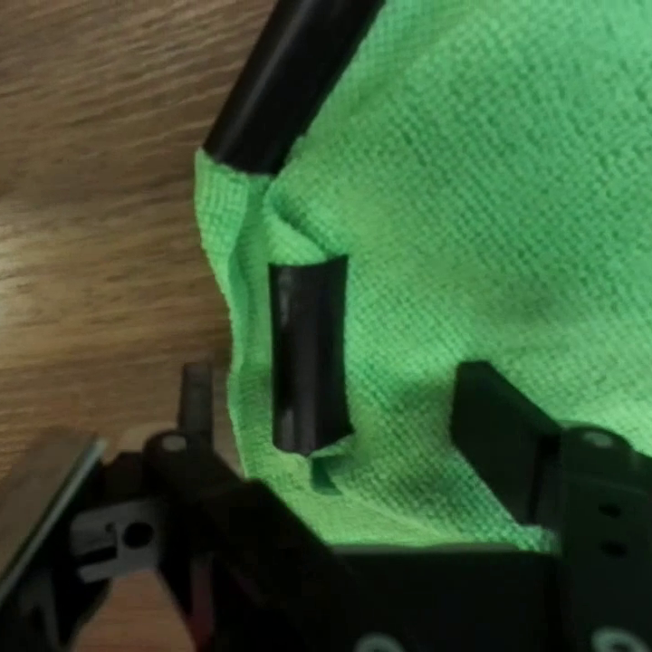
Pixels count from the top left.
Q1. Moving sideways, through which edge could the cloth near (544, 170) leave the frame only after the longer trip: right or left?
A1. Left

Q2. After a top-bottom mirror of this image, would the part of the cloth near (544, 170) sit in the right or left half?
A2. Right

